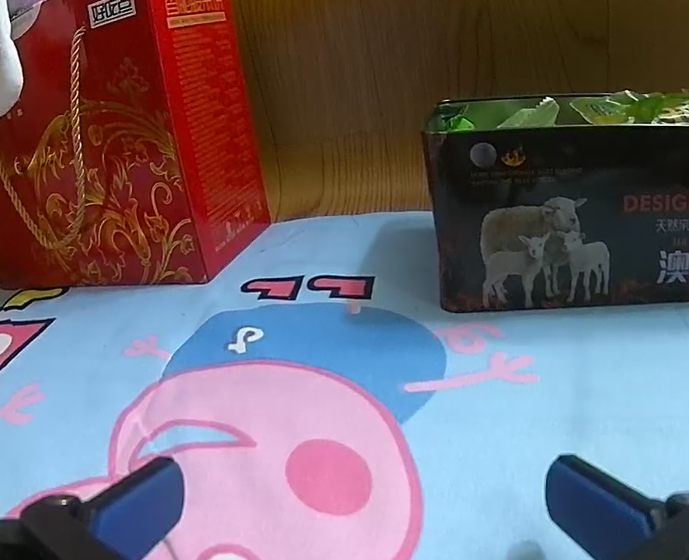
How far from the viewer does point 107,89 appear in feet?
1.013

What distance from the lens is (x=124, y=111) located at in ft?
1.026

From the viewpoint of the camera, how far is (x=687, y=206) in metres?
0.221

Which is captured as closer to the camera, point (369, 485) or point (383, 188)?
point (369, 485)

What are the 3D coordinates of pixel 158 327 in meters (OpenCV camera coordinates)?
(-0.101, 0.024, 0.301)

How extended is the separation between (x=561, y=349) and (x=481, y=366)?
0.035m

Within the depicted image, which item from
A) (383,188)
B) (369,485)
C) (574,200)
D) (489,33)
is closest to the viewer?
(369,485)

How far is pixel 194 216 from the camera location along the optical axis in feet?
1.097

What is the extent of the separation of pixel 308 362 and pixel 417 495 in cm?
9.1

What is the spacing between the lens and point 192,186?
330mm

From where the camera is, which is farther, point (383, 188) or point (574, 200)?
point (383, 188)

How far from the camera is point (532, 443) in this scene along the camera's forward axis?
0.588ft

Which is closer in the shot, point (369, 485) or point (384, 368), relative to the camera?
point (369, 485)

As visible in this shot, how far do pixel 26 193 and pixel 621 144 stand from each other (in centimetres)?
36.6

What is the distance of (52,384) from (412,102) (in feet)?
1.023

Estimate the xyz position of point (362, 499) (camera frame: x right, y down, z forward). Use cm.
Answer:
(0.5, 6.8, 17.1)

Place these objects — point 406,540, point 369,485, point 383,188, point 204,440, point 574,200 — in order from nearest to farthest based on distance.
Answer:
point 406,540
point 369,485
point 204,440
point 574,200
point 383,188

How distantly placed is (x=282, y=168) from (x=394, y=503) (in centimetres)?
33.6

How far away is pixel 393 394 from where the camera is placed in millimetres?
216

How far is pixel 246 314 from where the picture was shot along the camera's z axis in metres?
0.296

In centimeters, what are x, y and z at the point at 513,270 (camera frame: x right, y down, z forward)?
(7.5, -0.5, 25.1)

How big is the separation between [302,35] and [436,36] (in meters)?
0.097

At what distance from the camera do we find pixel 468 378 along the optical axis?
217 mm
